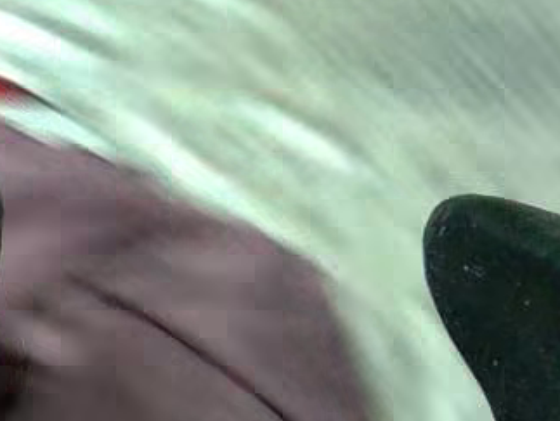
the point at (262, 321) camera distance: 19.2 cm.
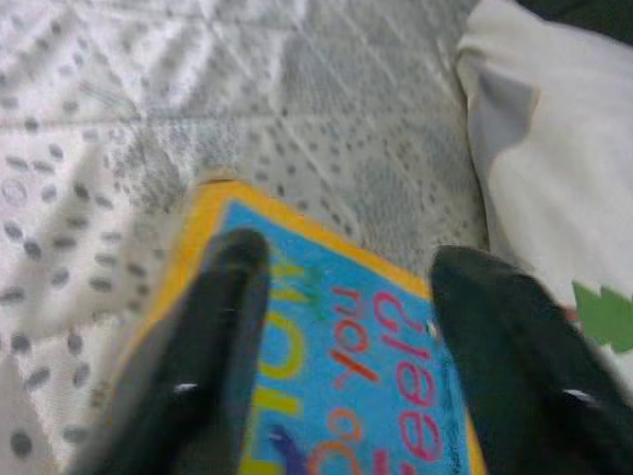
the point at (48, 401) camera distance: 15.5 cm.
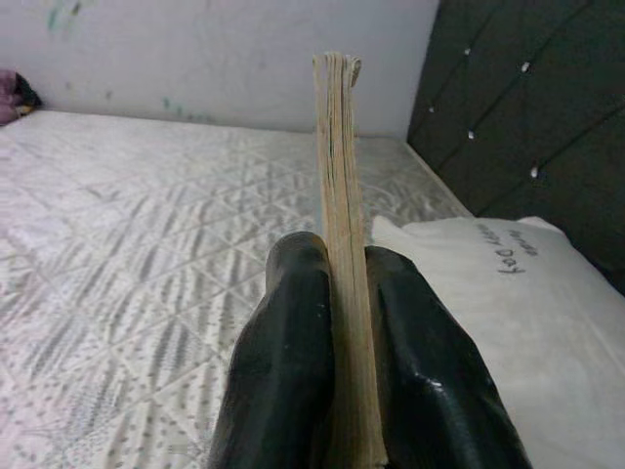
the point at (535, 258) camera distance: 53.4 cm.
